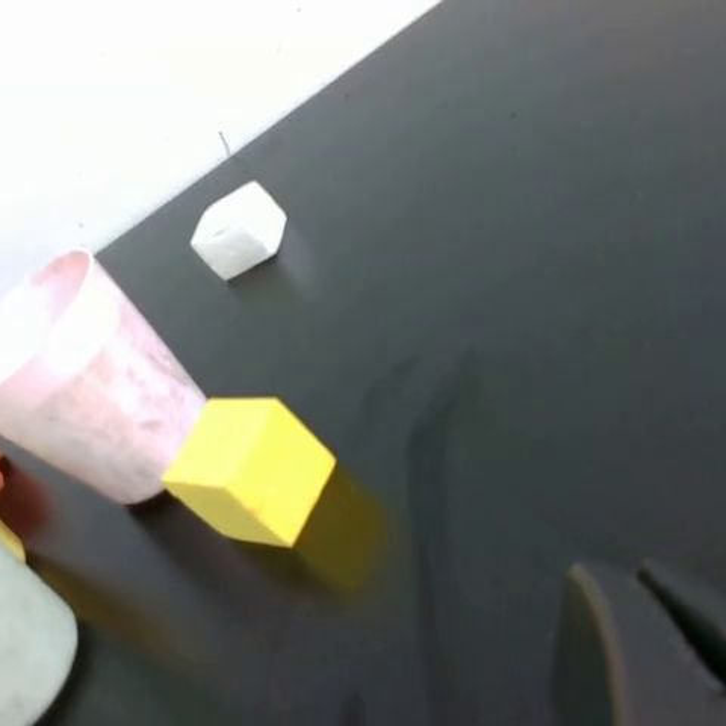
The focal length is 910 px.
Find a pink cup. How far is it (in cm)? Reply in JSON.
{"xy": [65, 371], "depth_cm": 32.9}
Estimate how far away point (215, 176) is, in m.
0.595
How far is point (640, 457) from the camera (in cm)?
24.1
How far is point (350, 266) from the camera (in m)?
0.401
